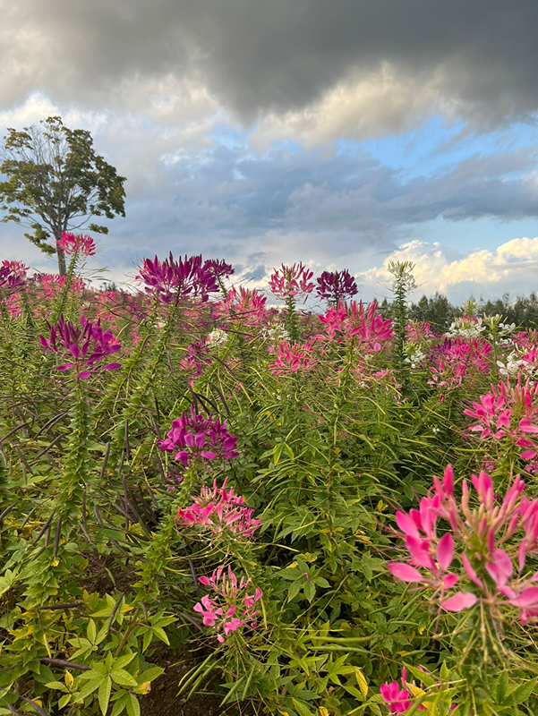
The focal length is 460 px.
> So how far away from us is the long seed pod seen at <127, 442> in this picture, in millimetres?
732 mm
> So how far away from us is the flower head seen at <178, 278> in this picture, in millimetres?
845 mm
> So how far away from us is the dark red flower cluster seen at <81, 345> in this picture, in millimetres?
715 mm
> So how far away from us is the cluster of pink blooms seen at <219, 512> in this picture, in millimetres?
657 mm
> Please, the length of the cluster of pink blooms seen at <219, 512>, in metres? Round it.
0.12 m
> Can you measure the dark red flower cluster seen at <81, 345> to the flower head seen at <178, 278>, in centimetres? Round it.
22 cm
